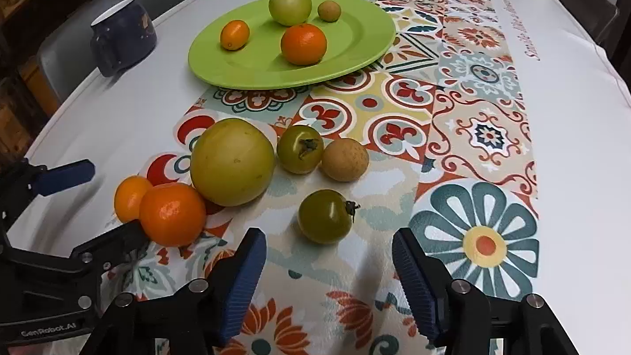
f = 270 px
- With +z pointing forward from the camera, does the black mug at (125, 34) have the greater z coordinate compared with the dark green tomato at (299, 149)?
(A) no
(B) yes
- B
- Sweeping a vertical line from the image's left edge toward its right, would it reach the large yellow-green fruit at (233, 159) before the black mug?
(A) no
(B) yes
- A
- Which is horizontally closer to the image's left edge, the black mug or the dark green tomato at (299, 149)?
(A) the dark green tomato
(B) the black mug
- B
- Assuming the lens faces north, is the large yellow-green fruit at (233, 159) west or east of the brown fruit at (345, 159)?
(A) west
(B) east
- A
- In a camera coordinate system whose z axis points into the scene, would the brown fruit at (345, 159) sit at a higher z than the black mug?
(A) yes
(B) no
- B
